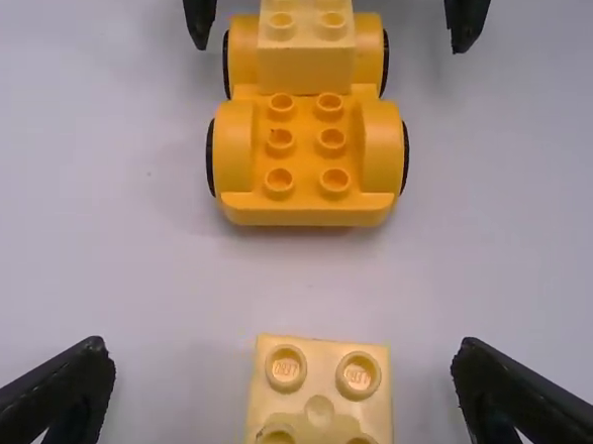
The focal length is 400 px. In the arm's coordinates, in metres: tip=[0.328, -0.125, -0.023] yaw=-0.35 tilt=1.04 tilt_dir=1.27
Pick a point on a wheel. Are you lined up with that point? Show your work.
Wheel: pixel (210, 132)
Spot straight below the gripper: (280, 360)
Offset right in the picture ≈ -0.020 m
Offset up in the picture ≈ 0.065 m
Picture right, in the arm's axes = (cos(yaw), sin(yaw)) = (cos(-0.35), sin(-0.35)) = (0.939, -0.343)
Picture up, in the arm's axes = (-sin(yaw), cos(yaw)) = (0.343, 0.939)
Move = offset right * picture right + offset up * picture up = -0.020 * (0.939, -0.343) + 0.065 * (0.343, 0.939) = (0.004, 0.068) m
Goal = tip + move = (0.328, -0.125) + (0.004, 0.068) = (0.332, -0.057) m
Distance to move = sqrt(0.004^2 + 0.068^2) = 0.068 m
Lined up (within 0.02 m)? 0.068 >= 0.02, so no
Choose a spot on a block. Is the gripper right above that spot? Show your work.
Block: pixel (320, 395)
Spot straight below the gripper: (280, 360)
Offset right in the picture ≈ 0.009 m
Offset up in the picture ≈ -0.008 m
Picture right, in the arm's axes = (cos(yaw), sin(yaw)) = (cos(-0.35), sin(-0.35)) = (0.939, -0.343)
Picture up, in the arm's axes = (-sin(yaw), cos(yaw)) = (0.343, 0.939)
Move = offset right * picture right + offset up * picture up = 0.009 * (0.939, -0.343) + (-0.008) * (0.343, 0.939) = (0.006, -0.011) m
Goal = tip + move = (0.328, -0.125) + (0.006, -0.011) = (0.334, -0.136) m
Distance to move = sqrt(0.006^2 + (-0.011)^2) = 0.013 m
Lined up (within 0.02 m)? 0.013 < 0.02, so yes
